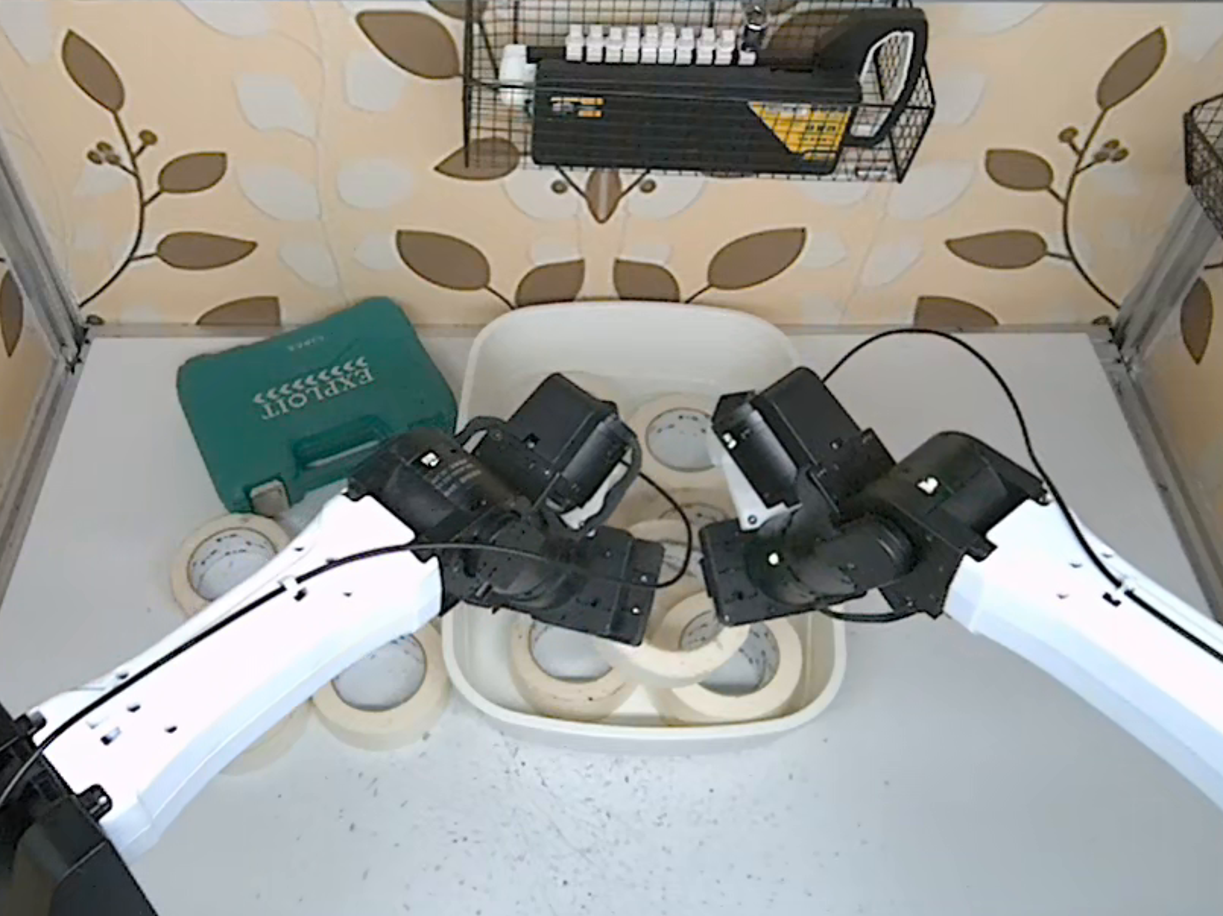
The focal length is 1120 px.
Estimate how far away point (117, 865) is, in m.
0.422
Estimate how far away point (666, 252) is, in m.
1.197
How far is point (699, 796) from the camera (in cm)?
90.4
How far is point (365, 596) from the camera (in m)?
0.507
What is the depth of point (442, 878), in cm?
86.7
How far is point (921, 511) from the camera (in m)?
0.534
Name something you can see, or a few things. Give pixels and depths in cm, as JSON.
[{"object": "green tool case", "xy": [254, 413], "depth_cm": 110.6}, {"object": "black yellow box", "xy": [825, 88], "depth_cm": 84.9}]
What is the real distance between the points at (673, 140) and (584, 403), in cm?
36.7
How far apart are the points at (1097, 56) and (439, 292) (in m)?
0.677
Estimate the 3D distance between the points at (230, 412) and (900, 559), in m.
0.757
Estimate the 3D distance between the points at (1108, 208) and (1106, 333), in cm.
17.6
